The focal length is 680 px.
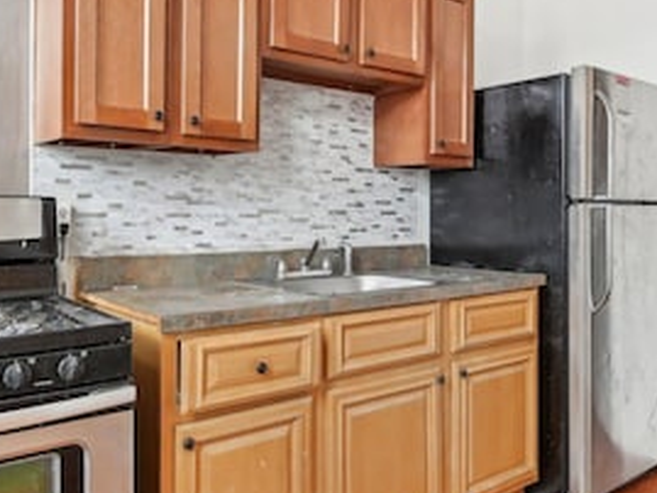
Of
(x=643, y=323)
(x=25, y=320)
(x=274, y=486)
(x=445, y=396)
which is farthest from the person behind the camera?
(x=643, y=323)

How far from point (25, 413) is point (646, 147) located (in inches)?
98.0

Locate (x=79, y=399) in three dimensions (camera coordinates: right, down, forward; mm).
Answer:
(-518, 311, 1430)

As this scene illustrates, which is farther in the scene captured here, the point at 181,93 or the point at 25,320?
the point at 181,93

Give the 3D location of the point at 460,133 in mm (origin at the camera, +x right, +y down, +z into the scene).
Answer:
(523, -461, 2697)

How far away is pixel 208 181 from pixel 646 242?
5.89 feet

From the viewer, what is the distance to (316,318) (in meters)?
1.90

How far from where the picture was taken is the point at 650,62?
3.12 m

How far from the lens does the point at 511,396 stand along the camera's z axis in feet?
8.34

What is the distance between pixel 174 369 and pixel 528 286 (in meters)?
1.43

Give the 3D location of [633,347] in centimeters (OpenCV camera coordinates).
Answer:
(121, 39, 279)

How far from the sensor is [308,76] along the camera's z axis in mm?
2475

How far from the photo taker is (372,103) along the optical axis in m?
2.81

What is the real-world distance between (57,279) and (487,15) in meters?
2.48

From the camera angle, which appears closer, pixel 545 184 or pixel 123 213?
pixel 123 213

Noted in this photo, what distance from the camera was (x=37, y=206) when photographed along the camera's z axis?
1.90m

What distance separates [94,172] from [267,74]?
0.72 meters

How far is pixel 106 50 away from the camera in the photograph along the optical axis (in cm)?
178

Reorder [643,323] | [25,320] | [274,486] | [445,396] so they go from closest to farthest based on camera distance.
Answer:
[25,320]
[274,486]
[445,396]
[643,323]

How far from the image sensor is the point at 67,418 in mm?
1415

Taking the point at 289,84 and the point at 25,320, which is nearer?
the point at 25,320

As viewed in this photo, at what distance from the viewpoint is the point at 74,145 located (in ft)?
6.56

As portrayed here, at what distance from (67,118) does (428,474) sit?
1546 millimetres
